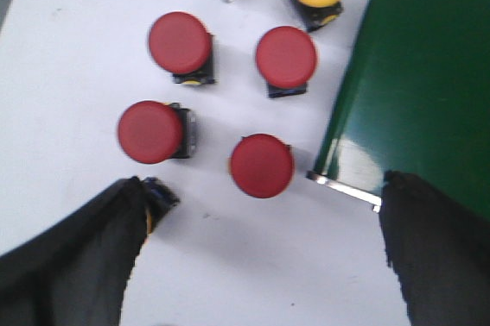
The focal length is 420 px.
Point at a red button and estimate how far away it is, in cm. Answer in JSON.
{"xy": [149, 125], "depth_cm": 25.4}
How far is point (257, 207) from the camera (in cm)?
32.2
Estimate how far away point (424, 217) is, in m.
0.093
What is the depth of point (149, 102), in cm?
25.6
